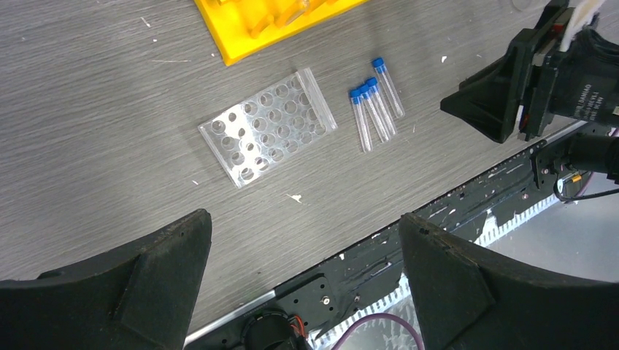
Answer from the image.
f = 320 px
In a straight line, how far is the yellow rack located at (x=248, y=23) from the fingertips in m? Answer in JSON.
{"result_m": 0.255}
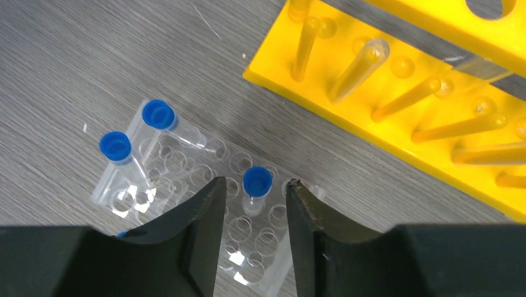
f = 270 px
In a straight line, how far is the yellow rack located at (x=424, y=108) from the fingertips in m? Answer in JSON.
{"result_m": 0.136}
